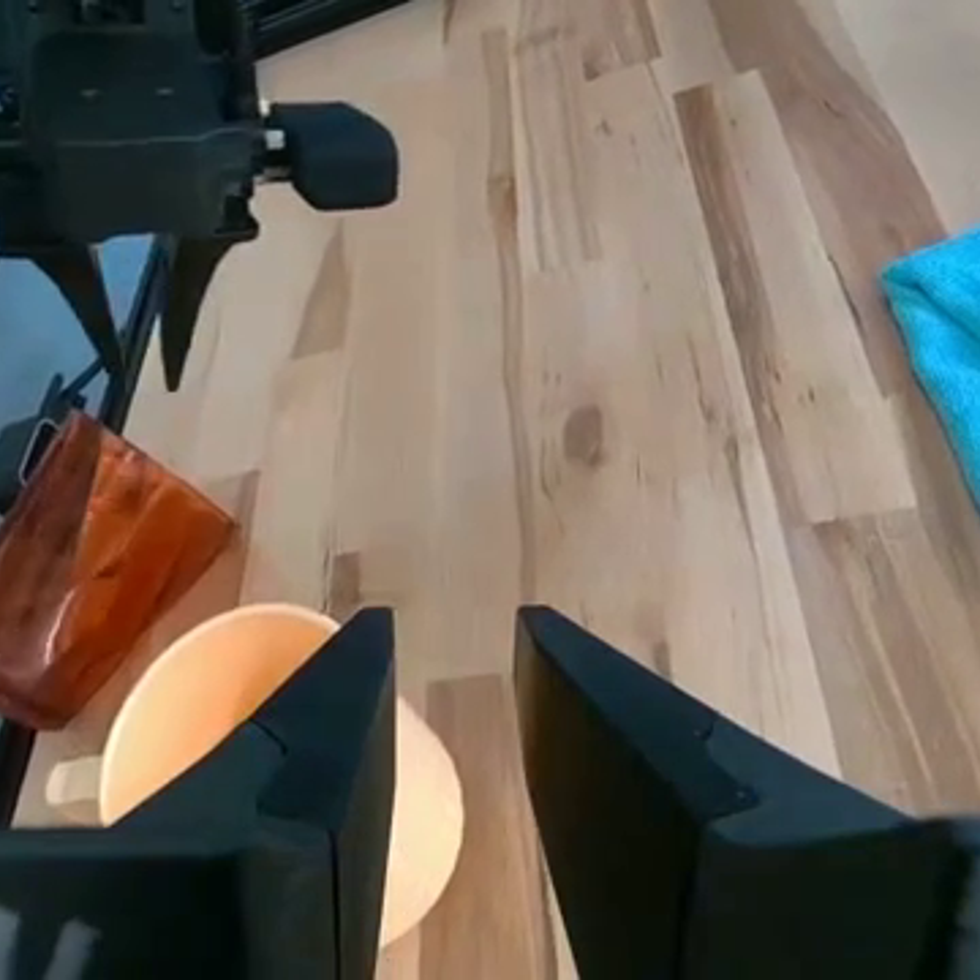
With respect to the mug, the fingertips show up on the right side of the frame.
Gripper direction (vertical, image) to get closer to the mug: down.
